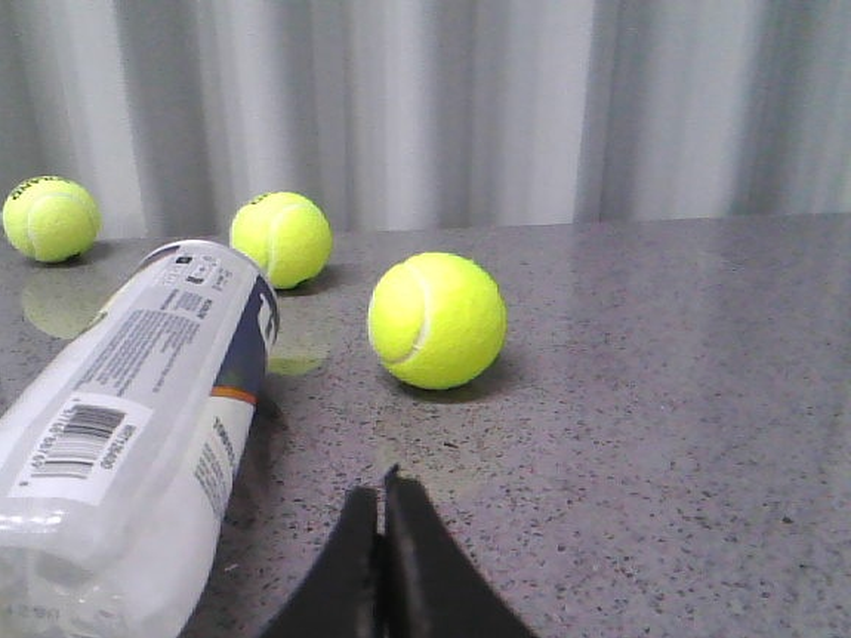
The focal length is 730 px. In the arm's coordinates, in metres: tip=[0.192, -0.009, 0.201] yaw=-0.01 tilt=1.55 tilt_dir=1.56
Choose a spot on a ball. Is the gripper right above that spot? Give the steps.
Ball: at (437, 320)
Spot straight below the gripper: below the image
Error right in the image ≈ 0.024 m
Error up in the image ≈ 0.211 m
Image right, in the arm's axes = (cos(yaw), sin(yaw)) = (cos(-0.01), sin(-0.01)) = (1.000, -0.010)
Image up, in the arm's axes = (-sin(yaw), cos(yaw)) = (0.010, 1.000)
Move = error right · image right + error up · image up = 0.024 · (1.000, -0.010) + 0.211 · (0.010, 1.000) = (0.026, 0.211) m
New position = tip + move = (0.192, -0.009) + (0.026, 0.211) = (0.218, 0.202) m
Length of the move = √(0.026² + 0.211²) = 0.213 m
Lined up (within 0.02 m)? 0.213 ≥ 0.02, so no
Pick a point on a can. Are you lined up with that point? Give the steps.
Can: at (113, 461)
Spot straight below the gripper: below the image
Error right in the image ≈ -0.071 m
Error up in the image ≈ 0.065 m
Image right, in the arm's axes = (cos(yaw), sin(yaw)) = (cos(-0.01), sin(-0.01)) = (1.000, -0.010)
Image up, in the arm's axes = (-sin(yaw), cos(yaw)) = (0.010, 1.000)
Move = error right · image right + error up · image up = -0.071 · (1.000, -0.010) + 0.065 · (0.010, 1.000) = (-0.070, 0.066) m
New position = tip + move = (0.192, -0.009) + (-0.070, 0.066) = (0.122, 0.057) m
Length of the move = √((-0.070)² + 0.066²) = 0.096 m
Lined up (within 0.02 m)? 0.096 ≥ 0.02, so no
